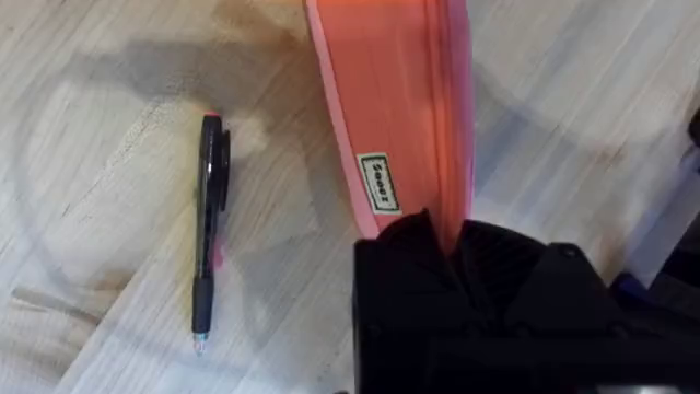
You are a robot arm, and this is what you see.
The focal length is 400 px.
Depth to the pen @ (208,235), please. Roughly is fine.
About 23 centimeters
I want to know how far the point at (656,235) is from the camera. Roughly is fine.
About 35 centimeters
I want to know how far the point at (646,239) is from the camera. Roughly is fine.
About 34 centimeters
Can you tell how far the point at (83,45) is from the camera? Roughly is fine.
About 21 centimeters
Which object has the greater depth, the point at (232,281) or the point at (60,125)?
The point at (232,281)
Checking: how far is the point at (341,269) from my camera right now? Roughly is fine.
About 27 centimeters
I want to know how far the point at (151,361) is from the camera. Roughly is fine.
About 24 centimeters
